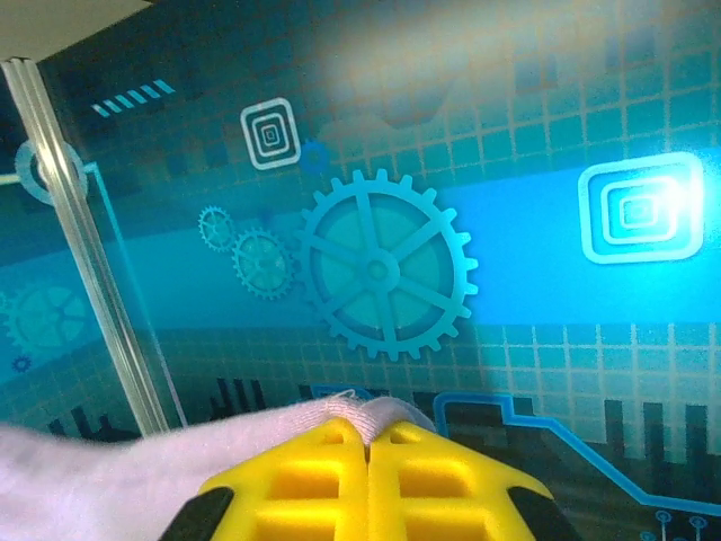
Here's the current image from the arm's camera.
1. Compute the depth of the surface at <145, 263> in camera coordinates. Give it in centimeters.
That's 84.4 cm.
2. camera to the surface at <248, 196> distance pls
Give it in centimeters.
Depth: 69.4 cm.
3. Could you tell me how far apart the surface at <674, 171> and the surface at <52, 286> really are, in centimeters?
I get 98.9 cm.
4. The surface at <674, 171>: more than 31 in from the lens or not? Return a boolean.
false
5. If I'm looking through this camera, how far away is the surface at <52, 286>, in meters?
The depth is 0.823 m.
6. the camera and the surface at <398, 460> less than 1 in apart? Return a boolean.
false
